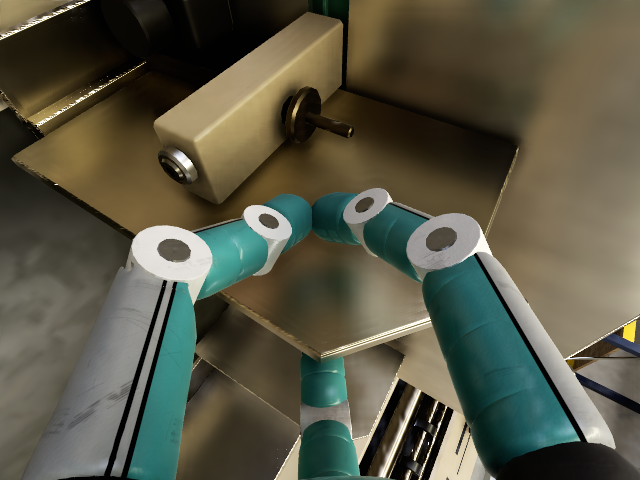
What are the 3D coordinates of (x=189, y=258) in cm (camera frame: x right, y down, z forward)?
(-3.0, 0.4, 8.0)

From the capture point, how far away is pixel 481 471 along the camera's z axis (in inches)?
154.37

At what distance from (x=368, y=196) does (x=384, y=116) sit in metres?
0.11

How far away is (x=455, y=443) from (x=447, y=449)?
2.07 inches

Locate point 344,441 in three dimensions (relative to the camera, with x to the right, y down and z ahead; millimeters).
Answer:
(8, 65, 113)

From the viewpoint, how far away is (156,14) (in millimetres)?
196

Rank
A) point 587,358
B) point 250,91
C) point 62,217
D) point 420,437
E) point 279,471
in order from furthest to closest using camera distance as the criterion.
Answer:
point 587,358, point 420,437, point 279,471, point 62,217, point 250,91

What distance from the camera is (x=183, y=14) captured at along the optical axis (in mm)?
200

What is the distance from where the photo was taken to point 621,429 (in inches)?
162.44

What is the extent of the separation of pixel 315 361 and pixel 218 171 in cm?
9.0

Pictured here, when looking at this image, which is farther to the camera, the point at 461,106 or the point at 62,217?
the point at 62,217

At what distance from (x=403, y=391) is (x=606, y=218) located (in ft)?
3.41

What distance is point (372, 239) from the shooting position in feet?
0.34

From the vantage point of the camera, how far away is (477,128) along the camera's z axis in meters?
0.20

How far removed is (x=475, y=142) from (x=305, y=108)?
0.304 feet

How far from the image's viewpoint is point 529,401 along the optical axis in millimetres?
50

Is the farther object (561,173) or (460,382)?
(561,173)

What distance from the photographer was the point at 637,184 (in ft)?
0.57

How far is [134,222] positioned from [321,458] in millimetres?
126

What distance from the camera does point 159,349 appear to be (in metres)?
0.06

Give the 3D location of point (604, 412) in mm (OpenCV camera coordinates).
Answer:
(3427, 2078, 4234)

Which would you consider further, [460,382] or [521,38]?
[521,38]

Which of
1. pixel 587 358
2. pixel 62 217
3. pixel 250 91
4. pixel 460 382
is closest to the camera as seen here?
pixel 460 382
